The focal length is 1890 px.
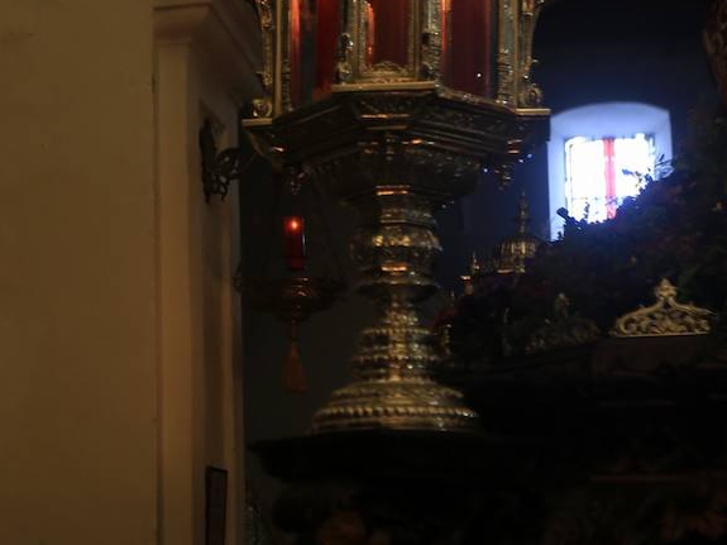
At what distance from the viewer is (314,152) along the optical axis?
11.4 feet

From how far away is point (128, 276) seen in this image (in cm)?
584

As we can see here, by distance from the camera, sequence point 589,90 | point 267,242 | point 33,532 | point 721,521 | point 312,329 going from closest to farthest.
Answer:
point 721,521 < point 33,532 < point 267,242 < point 312,329 < point 589,90

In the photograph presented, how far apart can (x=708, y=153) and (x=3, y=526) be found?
2.81 m

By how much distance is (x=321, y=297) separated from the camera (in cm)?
653

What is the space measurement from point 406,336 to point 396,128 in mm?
369

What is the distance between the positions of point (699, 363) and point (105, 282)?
9.87 feet

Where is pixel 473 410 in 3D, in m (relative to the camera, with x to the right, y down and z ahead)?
(0.20, 0.25, 3.39)

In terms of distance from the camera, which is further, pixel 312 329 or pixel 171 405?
pixel 312 329

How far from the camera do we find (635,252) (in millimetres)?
3696

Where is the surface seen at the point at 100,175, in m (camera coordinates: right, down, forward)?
(-0.83, -0.31, 5.91)

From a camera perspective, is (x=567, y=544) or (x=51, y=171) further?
(x=51, y=171)

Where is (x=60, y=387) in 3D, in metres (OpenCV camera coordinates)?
(-0.94, 0.36, 5.81)

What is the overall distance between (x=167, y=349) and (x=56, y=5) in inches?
46.4

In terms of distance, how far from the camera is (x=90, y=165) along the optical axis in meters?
5.92

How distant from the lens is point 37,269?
588 cm

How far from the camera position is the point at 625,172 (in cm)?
403

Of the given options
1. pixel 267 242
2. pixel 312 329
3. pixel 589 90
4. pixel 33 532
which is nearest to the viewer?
pixel 33 532

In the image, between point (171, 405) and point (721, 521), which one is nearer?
point (721, 521)

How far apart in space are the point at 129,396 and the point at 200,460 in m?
0.30

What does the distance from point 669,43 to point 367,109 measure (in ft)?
38.3

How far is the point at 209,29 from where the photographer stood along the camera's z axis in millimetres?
5996

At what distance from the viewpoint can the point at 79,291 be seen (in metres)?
5.86
